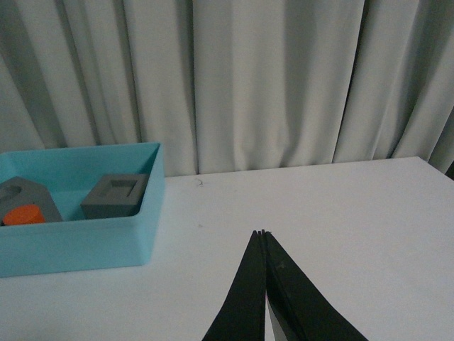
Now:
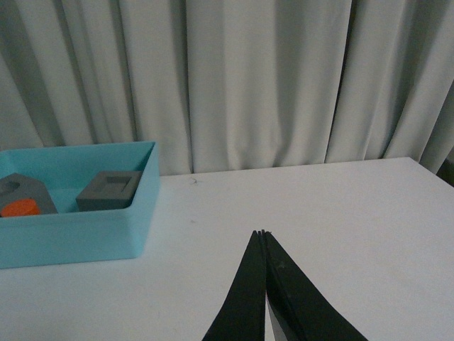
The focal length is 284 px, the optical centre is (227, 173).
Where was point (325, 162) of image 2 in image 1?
[333, 162]
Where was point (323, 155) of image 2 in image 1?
[331, 155]
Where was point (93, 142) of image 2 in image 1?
[96, 143]
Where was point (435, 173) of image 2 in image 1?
[445, 173]
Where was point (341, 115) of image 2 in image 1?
[350, 114]
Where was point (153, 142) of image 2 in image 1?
[158, 143]
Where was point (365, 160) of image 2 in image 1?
[374, 159]
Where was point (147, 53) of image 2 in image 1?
[152, 52]
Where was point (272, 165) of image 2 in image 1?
[279, 165]
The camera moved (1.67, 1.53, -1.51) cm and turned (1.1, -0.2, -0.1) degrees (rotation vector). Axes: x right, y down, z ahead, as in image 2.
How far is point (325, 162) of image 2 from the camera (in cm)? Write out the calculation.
In image 1: (333, 162)
Lens distortion: small
Corrected for the turn = (333, 162) rotated by (-1.1, 0.2, 0.1) degrees = (334, 168)
Shift in x = 334 - 325 = 9 px, too small to triangulate
Depth ≈ 71.4 cm
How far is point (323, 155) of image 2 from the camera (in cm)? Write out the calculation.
In image 1: (331, 155)
Lens distortion: small
Corrected for the turn = (331, 155) rotated by (-1.1, 0.2, 0.1) degrees = (332, 161)
Shift in x = 332 - 323 = 9 px, too small to triangulate
Depth ≈ 69.0 cm
